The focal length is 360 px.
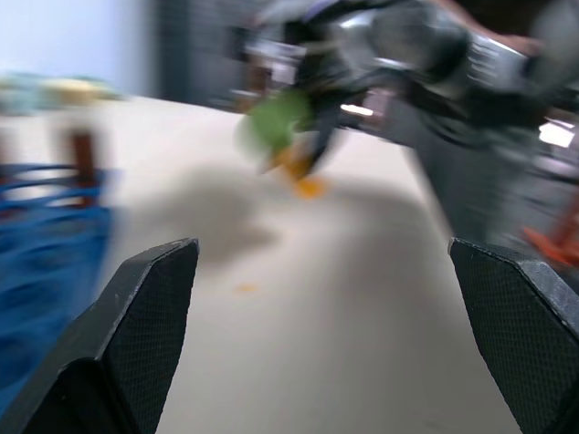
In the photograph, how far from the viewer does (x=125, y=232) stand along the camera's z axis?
0.29 m

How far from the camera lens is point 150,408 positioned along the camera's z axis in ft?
0.22

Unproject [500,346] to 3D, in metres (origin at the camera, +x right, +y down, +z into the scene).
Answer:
(0.045, 0.028, 0.076)

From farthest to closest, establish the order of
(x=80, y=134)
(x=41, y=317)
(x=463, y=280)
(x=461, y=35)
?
1. (x=461, y=35)
2. (x=80, y=134)
3. (x=41, y=317)
4. (x=463, y=280)

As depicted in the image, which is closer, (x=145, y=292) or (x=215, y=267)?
(x=145, y=292)

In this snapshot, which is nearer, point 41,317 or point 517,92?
point 41,317

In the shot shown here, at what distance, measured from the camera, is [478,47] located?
0.32 meters

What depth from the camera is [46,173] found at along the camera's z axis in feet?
0.94

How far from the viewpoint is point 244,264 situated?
0.27 meters

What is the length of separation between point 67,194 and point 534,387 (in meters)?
0.28

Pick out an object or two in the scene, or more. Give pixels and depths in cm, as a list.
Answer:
- blue rack (44,244): 19.9 cm

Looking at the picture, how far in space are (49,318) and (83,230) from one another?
8.0 cm

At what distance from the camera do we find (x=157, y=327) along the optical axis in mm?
73

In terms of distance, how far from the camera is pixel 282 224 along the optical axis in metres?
0.33

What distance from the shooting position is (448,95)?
1.151 ft

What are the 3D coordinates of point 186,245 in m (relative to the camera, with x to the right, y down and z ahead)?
(-0.025, 0.007, 0.089)

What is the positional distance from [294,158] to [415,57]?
130 millimetres

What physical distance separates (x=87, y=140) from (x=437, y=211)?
15.59 inches
